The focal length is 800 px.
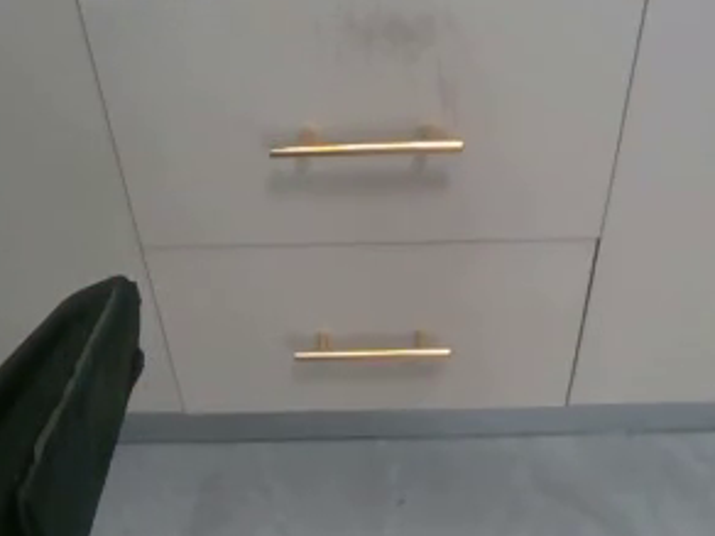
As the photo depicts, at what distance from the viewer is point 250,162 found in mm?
659

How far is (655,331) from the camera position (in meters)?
0.778

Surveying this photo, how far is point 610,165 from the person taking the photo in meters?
0.656

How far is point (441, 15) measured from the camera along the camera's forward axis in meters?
0.578

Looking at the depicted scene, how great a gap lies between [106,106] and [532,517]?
590 mm

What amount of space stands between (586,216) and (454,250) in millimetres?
118

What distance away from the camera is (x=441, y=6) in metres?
0.573

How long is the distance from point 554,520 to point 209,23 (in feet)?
1.983

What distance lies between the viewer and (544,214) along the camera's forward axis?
68.7 centimetres

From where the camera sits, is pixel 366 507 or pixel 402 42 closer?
pixel 402 42

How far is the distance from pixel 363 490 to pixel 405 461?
0.059 metres

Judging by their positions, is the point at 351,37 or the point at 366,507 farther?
the point at 366,507

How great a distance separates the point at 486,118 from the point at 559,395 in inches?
13.66

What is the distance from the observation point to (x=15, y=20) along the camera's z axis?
0.587 metres

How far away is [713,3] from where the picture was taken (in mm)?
570

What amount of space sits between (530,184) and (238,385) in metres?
0.371

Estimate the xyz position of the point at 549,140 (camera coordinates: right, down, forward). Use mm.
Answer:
(153, -101, 641)

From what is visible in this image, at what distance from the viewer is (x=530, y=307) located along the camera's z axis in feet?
2.480

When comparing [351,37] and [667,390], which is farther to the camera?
[667,390]

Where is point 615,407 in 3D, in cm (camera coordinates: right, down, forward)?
(28.2, 15.3, 85.7)

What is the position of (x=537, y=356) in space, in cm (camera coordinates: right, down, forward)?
(18.2, 9.0, 80.1)
